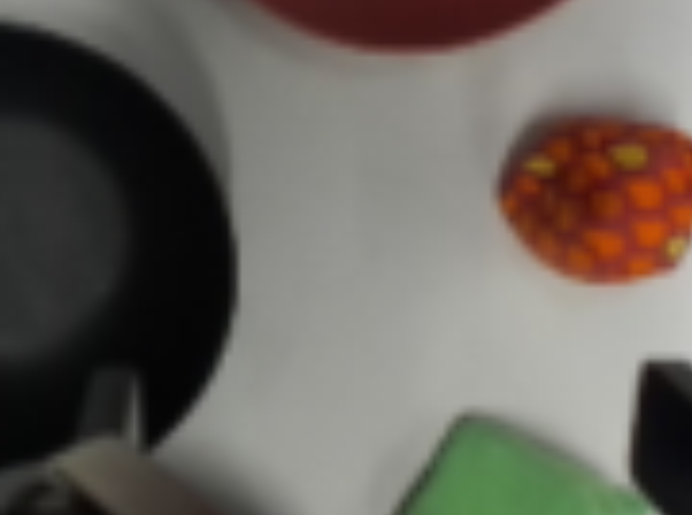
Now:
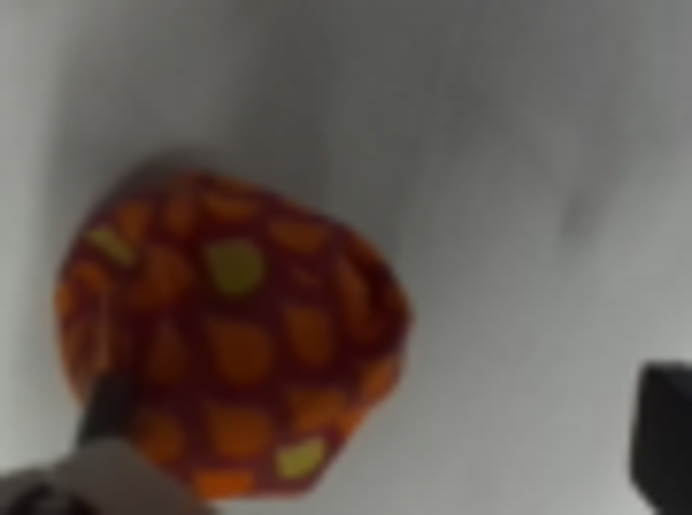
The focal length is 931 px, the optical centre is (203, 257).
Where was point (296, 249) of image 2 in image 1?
[648, 139]
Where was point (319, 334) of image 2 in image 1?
[671, 173]
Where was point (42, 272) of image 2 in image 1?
[477, 192]
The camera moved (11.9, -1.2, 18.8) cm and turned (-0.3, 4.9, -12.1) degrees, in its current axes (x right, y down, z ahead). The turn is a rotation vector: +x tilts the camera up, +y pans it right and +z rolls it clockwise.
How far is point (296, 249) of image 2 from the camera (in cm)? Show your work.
In image 1: (648, 139)
Lens distortion: small
With the camera's turn undone = (648, 139) rotated by (0.3, -4.9, 12.1) degrees = (569, 223)
Parallax in x = 569 − 296 = 273 px
Pixels from centre = 569 − 203 = 366 px
Depth = (focal length × move right − pixels from centre × move ahead) ÷ parallax = (931 × 11.9 − 366 × 18.8) ÷ 273 = (11078.9 − 6880.8) ÷ 273 = 4198.1 ÷ 273 = 15.4 cm
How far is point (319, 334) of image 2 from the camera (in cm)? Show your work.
In image 1: (671, 173)
Lens distortion: small
With the camera's turn undone = (671, 173) rotated by (0.3, -4.9, 12.1) degrees = (583, 259)
Parallax in x = 583 − 319 = 264 px
Pixels from centre = 583 − 203 = 380 px
Depth = (focal length × move right − pixels from centre × move ahead) ÷ parallax = (931 × 11.9 − 380 × 18.8) ÷ 264 = (11078.9 − 7144) ÷ 264 = 3934.9 ÷ 264 = 14.9 cm
